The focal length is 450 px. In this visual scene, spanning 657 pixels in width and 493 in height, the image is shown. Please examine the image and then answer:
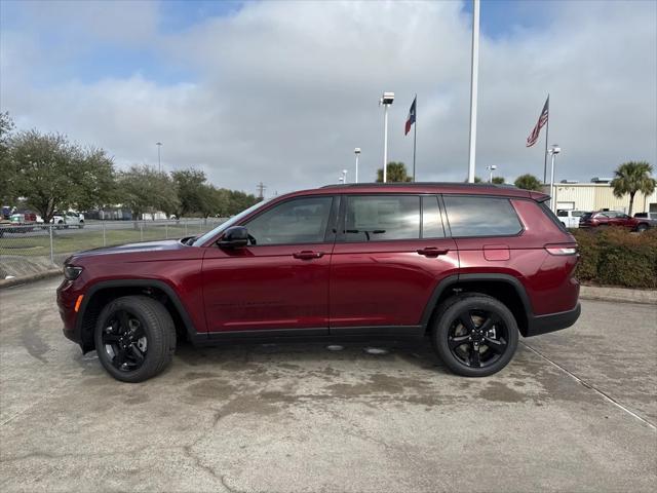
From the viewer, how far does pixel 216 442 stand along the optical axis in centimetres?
304

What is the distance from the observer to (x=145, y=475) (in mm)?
2686

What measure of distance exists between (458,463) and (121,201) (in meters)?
23.6

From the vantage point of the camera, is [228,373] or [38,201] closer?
[228,373]

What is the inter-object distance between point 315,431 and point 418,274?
158cm

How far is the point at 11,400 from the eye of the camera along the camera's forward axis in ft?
12.2

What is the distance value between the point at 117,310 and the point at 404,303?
2542mm

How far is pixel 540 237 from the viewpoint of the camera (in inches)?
161

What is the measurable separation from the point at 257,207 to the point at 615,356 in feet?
13.5

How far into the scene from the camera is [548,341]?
534 centimetres

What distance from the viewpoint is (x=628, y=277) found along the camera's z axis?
7754 mm

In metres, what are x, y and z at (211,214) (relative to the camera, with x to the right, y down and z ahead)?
(-11.34, -3.15, 43.50)

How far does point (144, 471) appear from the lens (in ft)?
8.91

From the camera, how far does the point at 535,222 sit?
13.7 ft

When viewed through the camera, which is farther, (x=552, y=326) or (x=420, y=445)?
(x=552, y=326)

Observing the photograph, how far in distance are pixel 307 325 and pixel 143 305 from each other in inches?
56.9

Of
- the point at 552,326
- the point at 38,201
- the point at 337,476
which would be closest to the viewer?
the point at 337,476

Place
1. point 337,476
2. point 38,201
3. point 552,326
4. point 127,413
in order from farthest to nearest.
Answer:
1. point 38,201
2. point 552,326
3. point 127,413
4. point 337,476

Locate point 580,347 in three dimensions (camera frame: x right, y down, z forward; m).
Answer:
(2.88, 1.16, 5.11)

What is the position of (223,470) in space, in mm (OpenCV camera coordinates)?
(-640, 1363, 2717)

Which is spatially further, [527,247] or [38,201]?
[38,201]

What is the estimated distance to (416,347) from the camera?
5043mm

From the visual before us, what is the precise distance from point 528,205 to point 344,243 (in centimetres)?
181
